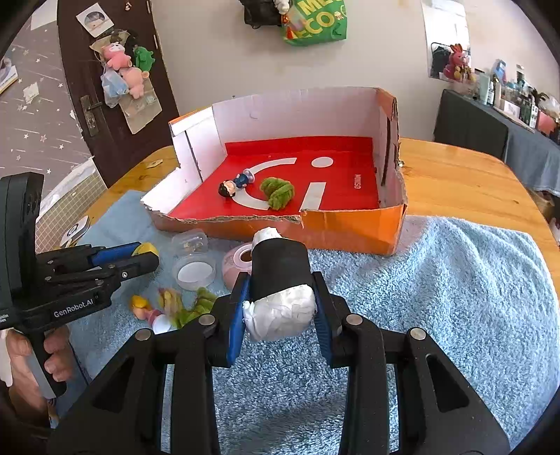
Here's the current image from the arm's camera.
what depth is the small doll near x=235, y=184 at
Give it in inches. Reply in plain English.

The small doll near x=235, y=184 is at a depth of 10.4 inches.

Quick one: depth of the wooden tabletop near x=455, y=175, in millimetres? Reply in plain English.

The wooden tabletop near x=455, y=175 lies at roughly 239 millimetres from the camera.

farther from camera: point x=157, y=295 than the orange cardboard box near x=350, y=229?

yes

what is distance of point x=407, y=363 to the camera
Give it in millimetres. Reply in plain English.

In this image, the depth of point x=407, y=363 is roughly 53 millimetres.

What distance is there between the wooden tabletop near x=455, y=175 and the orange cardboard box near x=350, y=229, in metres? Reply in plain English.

As the crow flies, the wooden tabletop near x=455, y=175 to the orange cardboard box near x=350, y=229 is 0.249 metres.

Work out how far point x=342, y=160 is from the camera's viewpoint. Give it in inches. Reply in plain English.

The camera is separated from point x=342, y=160 by 11.4 inches.

